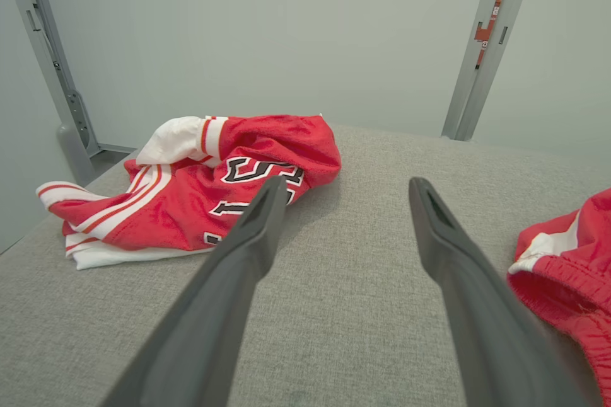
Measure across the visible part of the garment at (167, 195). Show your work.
Actual span ~ 21.6 cm
Endpoints: (66, 247), (321, 118)
Span in pixels = sqrt((321 - 66)**2 + (247 - 118)**2) = 286 px
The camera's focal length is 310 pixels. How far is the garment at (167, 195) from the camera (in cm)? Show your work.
Depth = focal length * actual span / span in pixels = 310 * 21.6 / 286 = 23.4 cm
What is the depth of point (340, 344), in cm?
18.4
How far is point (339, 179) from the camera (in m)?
0.320
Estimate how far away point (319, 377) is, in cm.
16.9
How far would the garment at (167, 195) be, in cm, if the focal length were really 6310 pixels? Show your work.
Depth = focal length * actual span / span in pixels = 6310 * 21.6 / 286 = 476.6 cm
